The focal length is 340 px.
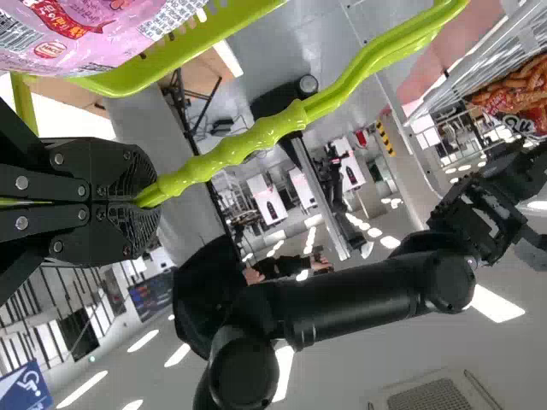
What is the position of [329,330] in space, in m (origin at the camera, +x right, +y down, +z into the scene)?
(0.064, 0.146, 0.378)

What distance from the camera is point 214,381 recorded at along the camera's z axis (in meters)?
0.340

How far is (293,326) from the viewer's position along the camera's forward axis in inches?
14.62

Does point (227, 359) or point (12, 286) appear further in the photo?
point (227, 359)

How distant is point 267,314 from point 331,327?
73mm

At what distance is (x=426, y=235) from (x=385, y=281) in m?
0.115

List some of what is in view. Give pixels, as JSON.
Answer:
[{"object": "pink snack bag", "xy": [95, 29]}]

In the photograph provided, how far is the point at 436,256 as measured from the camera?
1.291ft

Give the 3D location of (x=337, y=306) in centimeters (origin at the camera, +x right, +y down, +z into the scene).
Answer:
(7.2, 11.8, 37.7)

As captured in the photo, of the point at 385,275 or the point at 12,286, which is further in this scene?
the point at 385,275

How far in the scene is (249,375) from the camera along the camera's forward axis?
34.0 cm

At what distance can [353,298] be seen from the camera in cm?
38.1

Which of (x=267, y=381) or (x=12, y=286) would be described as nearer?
(x=12, y=286)

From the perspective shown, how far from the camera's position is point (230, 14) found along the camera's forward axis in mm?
330

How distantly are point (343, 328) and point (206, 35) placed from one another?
0.348 metres

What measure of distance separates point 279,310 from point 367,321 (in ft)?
0.339

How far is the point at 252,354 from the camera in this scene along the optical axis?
345mm

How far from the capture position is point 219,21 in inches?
13.08
